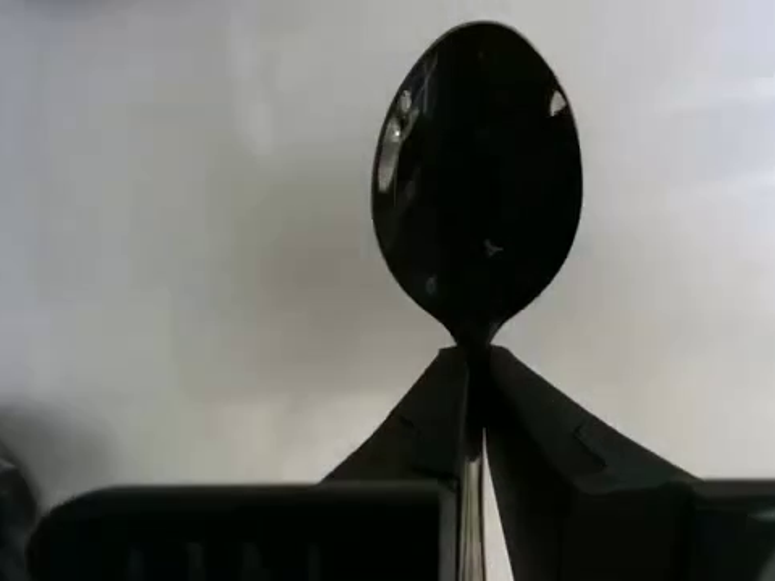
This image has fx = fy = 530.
### Would you say the dark spoon near (478, 152) is wider than 2 centimetres? (Y/N)
Y

